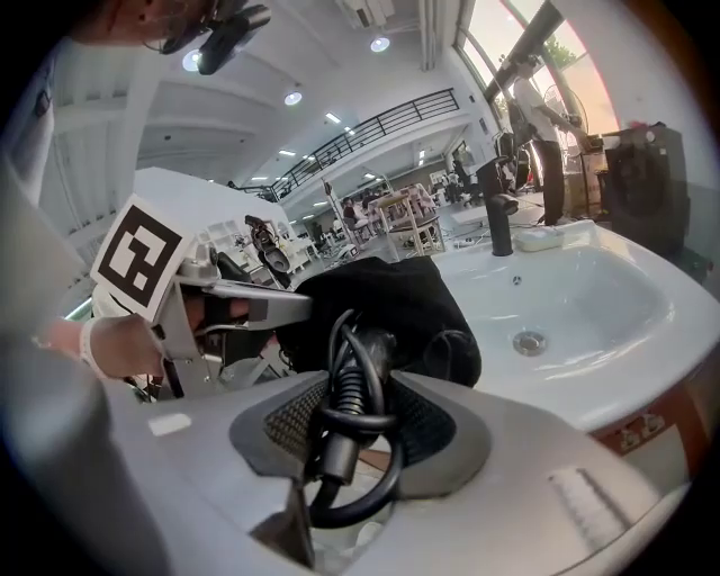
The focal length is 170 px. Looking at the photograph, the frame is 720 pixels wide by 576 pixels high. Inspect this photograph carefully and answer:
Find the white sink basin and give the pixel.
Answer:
[563,297]

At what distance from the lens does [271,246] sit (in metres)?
2.46

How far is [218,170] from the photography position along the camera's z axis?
4.82 m

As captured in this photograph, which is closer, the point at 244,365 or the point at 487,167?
the point at 487,167

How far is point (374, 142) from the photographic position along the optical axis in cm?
436.1

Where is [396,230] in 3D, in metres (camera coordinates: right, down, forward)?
(0.332, -0.523, 1.460)

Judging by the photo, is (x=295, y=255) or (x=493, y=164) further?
(x=295, y=255)

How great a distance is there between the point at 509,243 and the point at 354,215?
4.30m

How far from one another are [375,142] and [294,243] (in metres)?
4.07

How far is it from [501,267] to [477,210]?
3.43 meters

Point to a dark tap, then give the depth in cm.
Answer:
(496,208), 24.0 cm

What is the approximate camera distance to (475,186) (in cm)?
340.9

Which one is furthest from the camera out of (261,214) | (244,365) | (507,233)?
(261,214)

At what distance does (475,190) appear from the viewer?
3513 millimetres

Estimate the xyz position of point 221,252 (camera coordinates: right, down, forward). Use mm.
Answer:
(-1393, -358, 1409)

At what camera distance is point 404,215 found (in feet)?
5.89

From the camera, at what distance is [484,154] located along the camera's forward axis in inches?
134.79

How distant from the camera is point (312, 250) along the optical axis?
5.21 meters

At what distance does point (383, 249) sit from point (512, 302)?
2.72 meters

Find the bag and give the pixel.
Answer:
(393, 297)
